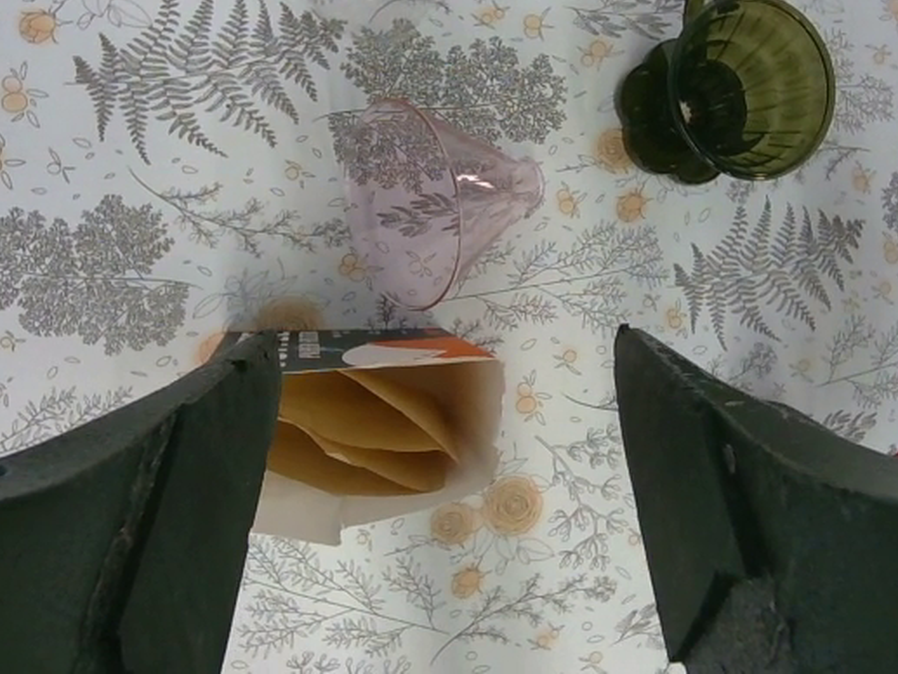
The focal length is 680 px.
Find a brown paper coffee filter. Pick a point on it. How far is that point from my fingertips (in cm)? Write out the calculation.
Where the fingertips would meet: pixel (445, 349), depth ≈ 14.9 cm
Brown paper coffee filter: pixel (330, 405), depth ≈ 32.0 cm
Forward = object depth − fingertip depth = 32.0 − 14.9 = 17.1 cm
Right of the fingertips ≈ -5.6 cm
Down from the fingertips ≈ 4.9 cm
Straight-line distance = √(forward² + right² + down²) = √(17.1² + (-5.6)² + 4.9²) = 18.6 cm
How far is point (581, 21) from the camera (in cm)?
44.7
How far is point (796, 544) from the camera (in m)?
0.07
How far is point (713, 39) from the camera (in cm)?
40.8
